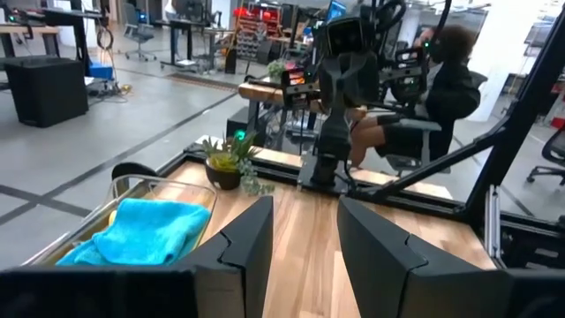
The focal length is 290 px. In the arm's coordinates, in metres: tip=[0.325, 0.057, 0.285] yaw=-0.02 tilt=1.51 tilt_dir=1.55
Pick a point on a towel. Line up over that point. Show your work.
Towel: at (152, 234)
Going straight down, the gripper lands: below the image
Error right in the image ≈ -0.173 m
Error up in the image ≈ 0.238 m
Image right, in the arm's axes = (cos(yaw), sin(yaw)) = (cos(-0.02), sin(-0.02)) = (1.000, -0.020)
Image up, in the arm's axes = (-sin(yaw), cos(yaw)) = (0.020, 1.000)
Move = error right × image right + error up × image up = -0.173 × (1.000, -0.020) + 0.238 × (0.020, 1.000) = (-0.168, 0.241) m
Goal = tip + move = (0.325, 0.057) + (-0.168, 0.241) = (0.157, 0.298) m
Distance to move = √((-0.168)² + 0.241²) = 0.294 m
Lined up before the move (within 0.02 m)? 0.294 ≥ 0.02, so no
